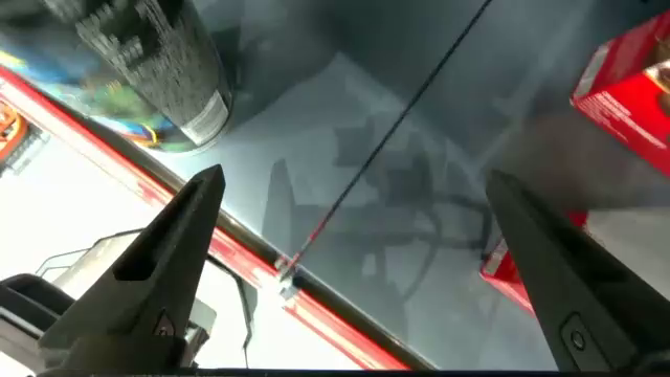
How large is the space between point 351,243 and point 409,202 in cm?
4.7

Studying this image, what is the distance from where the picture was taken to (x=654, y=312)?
68 mm

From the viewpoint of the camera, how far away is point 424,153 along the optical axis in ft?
0.74

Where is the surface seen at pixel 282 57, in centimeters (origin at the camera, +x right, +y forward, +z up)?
(-3.3, 22.0, 8.4)

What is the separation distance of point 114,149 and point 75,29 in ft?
0.46

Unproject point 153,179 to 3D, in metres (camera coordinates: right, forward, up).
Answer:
(-0.104, 0.199, 0.005)

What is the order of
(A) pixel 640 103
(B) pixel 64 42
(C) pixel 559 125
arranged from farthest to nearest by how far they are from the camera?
1. (C) pixel 559 125
2. (A) pixel 640 103
3. (B) pixel 64 42

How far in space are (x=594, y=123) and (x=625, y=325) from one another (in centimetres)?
24.3

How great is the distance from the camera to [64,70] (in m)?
0.09

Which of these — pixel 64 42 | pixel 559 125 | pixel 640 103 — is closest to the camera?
pixel 64 42

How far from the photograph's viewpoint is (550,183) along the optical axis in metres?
0.24

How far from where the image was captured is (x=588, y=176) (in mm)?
242

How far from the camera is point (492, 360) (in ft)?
0.70

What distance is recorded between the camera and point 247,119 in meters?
0.21

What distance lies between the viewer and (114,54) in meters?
0.09

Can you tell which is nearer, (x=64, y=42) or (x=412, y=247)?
(x=64, y=42)

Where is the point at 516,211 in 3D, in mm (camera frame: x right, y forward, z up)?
(55, 103, -7)

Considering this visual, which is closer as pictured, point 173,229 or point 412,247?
point 173,229

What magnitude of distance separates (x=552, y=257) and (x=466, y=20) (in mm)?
216

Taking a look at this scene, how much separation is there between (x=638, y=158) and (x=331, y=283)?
0.24 meters

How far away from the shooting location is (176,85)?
0.12 m

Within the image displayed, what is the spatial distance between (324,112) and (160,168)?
10.4cm
